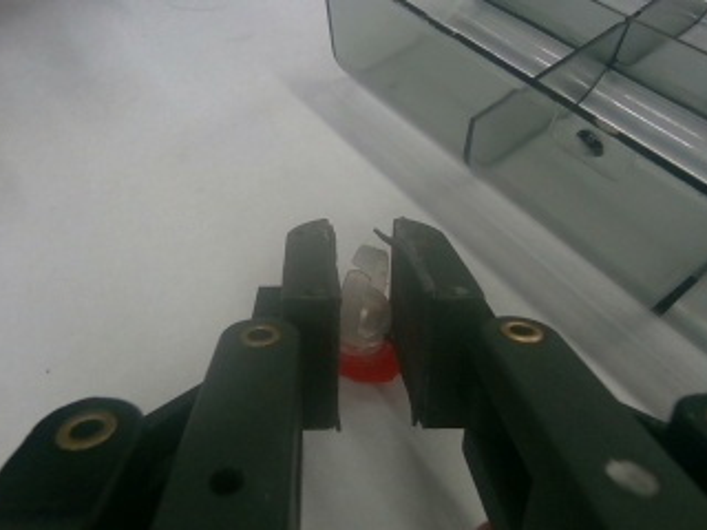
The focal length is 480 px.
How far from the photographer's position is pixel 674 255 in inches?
4.93

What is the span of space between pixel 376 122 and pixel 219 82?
6.3 cm

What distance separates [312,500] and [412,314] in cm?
4.8

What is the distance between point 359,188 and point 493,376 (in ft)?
0.29

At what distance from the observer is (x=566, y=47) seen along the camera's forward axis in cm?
16.9

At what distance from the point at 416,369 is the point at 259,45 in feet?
0.50

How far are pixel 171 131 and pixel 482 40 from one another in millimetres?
114

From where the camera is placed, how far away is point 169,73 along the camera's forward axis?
0.18 metres

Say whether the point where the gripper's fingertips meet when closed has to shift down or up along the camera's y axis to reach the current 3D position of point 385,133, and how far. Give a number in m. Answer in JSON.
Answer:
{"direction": "up", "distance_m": 0.049}

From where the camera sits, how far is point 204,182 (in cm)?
15.0

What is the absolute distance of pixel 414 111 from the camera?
0.14 meters

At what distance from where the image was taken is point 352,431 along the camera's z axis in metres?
0.11

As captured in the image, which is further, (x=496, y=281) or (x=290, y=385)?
(x=496, y=281)

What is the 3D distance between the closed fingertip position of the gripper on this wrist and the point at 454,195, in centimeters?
4.7

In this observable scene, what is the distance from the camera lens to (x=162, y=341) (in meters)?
0.12

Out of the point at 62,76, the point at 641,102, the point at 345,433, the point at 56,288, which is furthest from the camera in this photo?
the point at 62,76

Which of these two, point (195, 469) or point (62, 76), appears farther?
point (62, 76)

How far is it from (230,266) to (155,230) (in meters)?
0.03

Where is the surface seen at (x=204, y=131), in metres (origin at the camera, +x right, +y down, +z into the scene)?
(-0.051, -0.046, 0.162)

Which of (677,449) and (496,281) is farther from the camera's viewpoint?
(496,281)

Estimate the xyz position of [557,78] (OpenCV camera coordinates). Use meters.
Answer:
(0.058, -0.053, 0.139)

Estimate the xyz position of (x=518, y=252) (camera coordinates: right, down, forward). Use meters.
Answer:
(0.043, -0.003, 0.129)

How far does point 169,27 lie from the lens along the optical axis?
0.20 m

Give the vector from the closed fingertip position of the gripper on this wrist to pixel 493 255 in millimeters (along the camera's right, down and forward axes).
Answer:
(35, -9, 17)

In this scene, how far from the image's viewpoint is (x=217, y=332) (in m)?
0.12

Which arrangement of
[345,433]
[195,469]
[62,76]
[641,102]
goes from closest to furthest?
[195,469]
[345,433]
[641,102]
[62,76]

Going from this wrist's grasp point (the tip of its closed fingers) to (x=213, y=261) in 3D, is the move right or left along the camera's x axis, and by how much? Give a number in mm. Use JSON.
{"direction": "left", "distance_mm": 42}
